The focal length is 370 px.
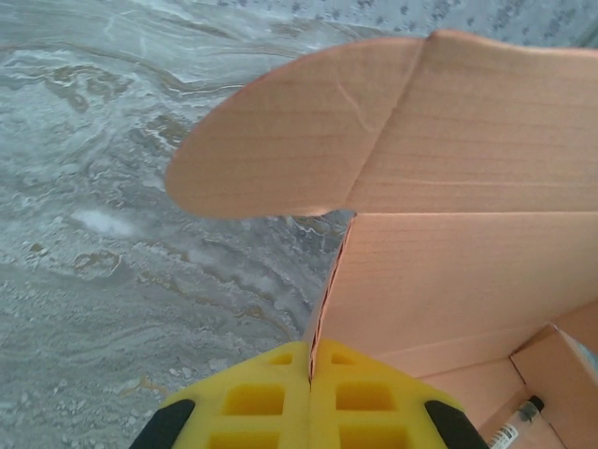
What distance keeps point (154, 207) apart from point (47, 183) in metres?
0.060

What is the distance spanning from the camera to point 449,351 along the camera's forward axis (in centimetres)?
15.5

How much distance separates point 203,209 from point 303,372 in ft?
0.124

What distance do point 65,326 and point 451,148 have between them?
0.615ft

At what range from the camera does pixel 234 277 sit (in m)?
0.212

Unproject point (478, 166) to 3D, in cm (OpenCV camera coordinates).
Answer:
(3.2, -1.1, 6.6)

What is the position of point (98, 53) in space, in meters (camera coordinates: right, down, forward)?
(-0.158, -0.132, 0.280)

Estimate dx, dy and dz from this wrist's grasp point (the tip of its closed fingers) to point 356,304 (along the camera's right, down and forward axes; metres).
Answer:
(0.014, -0.013, 0.010)

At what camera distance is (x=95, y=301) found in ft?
0.598

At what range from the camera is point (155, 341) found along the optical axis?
18.0 centimetres

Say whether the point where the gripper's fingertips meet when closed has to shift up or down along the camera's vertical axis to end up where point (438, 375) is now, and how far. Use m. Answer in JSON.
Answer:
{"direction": "down", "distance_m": 0.036}

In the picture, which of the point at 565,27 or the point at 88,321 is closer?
the point at 88,321

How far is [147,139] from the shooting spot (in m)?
0.248

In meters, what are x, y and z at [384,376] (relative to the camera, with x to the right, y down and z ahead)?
(0.016, 0.030, 0.071)

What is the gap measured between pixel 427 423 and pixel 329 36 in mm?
414

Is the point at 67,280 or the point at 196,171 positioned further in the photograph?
the point at 67,280

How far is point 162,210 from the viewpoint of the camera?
222mm

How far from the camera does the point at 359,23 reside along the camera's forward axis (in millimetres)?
456

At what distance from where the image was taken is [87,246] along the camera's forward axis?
0.644 feet

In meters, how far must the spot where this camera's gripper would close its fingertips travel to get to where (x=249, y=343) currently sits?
0.108

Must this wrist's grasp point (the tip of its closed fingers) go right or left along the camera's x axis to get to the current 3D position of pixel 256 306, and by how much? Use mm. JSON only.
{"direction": "left", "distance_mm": 28}

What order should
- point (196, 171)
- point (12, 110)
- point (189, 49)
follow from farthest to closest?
point (189, 49) → point (12, 110) → point (196, 171)

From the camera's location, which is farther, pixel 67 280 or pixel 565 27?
pixel 565 27

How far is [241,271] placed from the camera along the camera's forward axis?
21.5cm

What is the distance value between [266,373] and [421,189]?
0.047m

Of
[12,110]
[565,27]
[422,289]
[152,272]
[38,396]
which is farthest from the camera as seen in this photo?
[565,27]

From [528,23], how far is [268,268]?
22.94 inches
